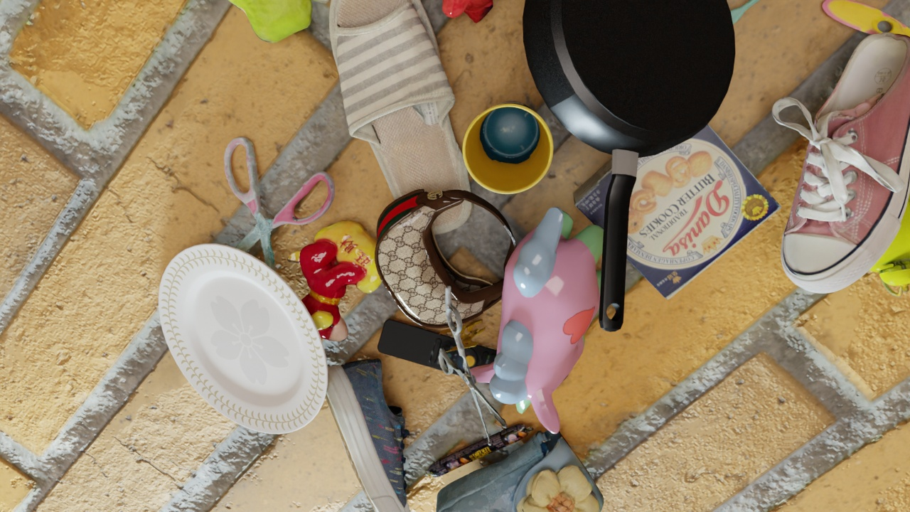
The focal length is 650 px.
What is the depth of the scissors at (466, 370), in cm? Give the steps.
Opposite edges: (445, 288), (503, 429)
Actual size across the view ≈ 15.7 cm
Size in the image = √((503 − 445)² + (429 − 288)²) = 152 px
Distance = focal length × actual size ÷ size in the image = 650 × 15.7 ÷ 152 = 67.1 cm
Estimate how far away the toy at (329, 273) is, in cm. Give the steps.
Opposite edges: (303, 301), (375, 241)
Actual size across the view ≈ 10.4 cm
Size in the image = √((375 − 303)² + (301 − 241)²) = 94 px
Distance = focal length × actual size ÷ size in the image = 650 × 10.4 ÷ 94 = 71.9 cm
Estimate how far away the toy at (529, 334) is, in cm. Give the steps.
Opposite edges: (567, 213), (507, 404)
Actual size across the view ≈ 19.9 cm
Size in the image = √((567 − 507)² + (404 − 213)²) = 200 px
Distance = focal length × actual size ÷ size in the image = 650 × 19.9 ÷ 200 = 64.7 cm
